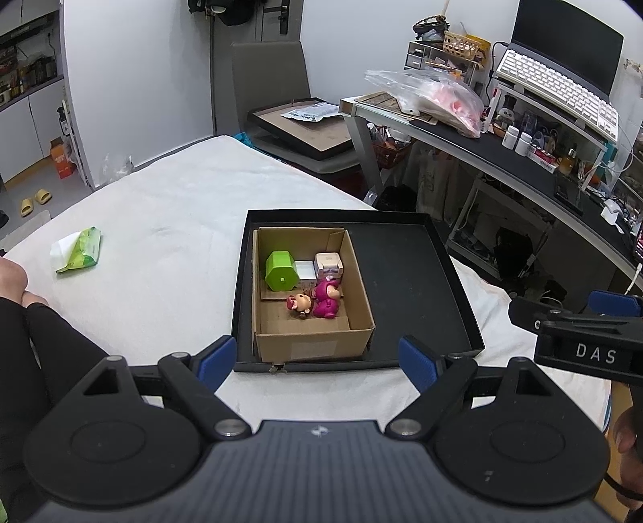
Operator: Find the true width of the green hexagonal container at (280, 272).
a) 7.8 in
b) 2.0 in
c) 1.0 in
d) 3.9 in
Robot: b)
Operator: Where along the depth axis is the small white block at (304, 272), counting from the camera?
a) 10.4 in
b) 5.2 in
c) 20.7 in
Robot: c)
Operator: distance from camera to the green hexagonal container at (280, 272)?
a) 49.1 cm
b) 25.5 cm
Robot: a)
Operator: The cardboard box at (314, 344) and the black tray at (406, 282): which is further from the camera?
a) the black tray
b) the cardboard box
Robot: a)
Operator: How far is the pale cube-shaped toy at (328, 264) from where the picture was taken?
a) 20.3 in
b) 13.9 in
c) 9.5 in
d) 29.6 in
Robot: a)
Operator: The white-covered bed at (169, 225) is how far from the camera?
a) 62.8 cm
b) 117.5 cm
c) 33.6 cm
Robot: a)
